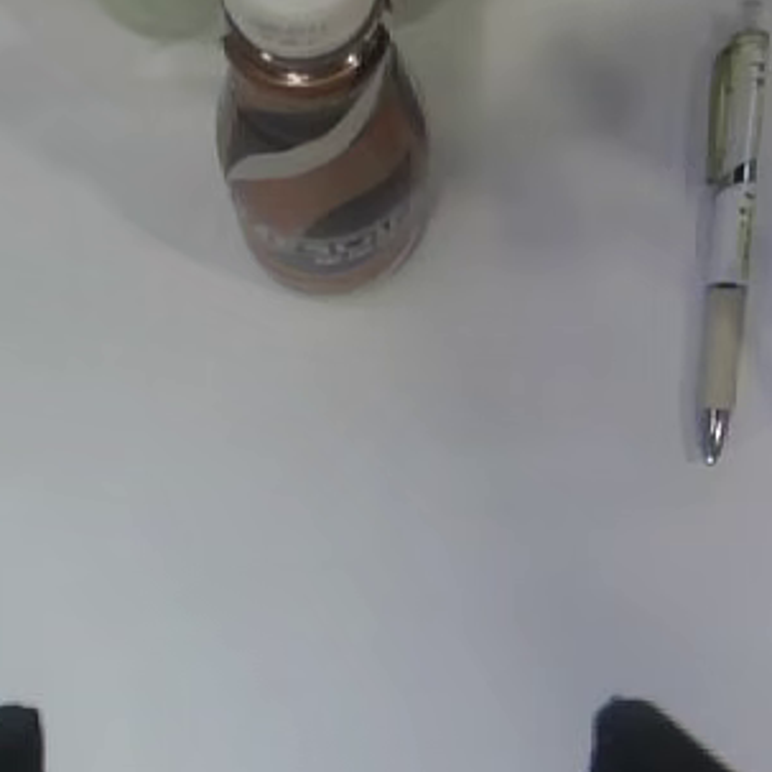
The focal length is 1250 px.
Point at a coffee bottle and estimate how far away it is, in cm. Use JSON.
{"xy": [324, 113], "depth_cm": 28.3}
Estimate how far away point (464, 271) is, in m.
0.401
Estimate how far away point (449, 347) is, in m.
0.397
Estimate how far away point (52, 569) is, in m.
0.396
